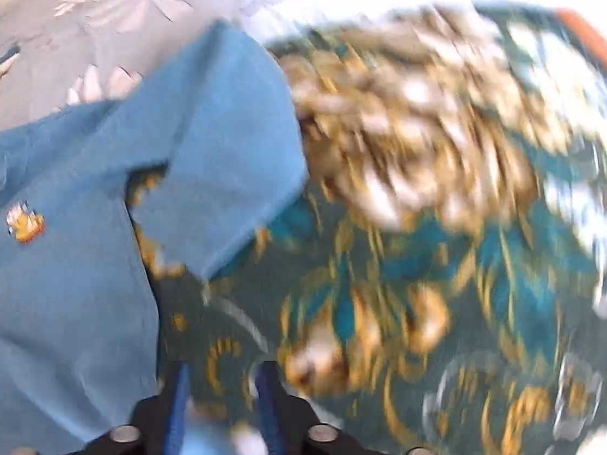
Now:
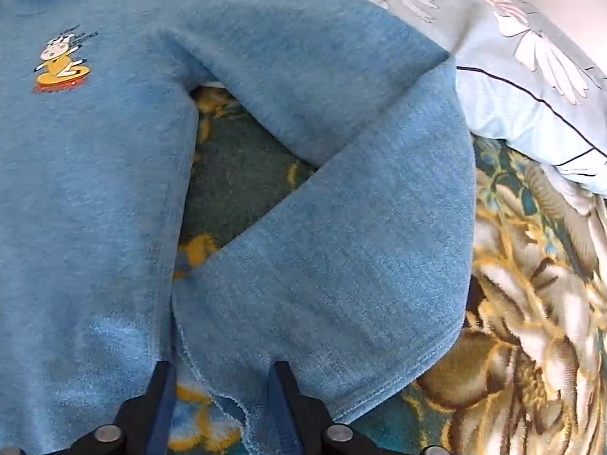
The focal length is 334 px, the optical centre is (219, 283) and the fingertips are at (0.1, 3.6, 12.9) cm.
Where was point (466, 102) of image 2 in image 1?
[263, 25]
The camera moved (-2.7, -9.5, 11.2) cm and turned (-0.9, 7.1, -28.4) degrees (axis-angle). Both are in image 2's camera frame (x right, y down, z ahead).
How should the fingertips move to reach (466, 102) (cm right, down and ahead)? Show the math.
Match in image 1: (263, 25)
Lens distortion: too large to triangulate
Depth ≈ 14.0 cm
Right of the camera ≈ 15.2 cm
Down from the camera ≈ -11.2 cm
From the fingertips = (right, down, depth) − fingertips = (15.2, -11.2, 14.0) − (0.1, 3.6, 12.9) = (15.1, -14.8, 1.1) cm
If I closed now, would that point be between the fingertips? no
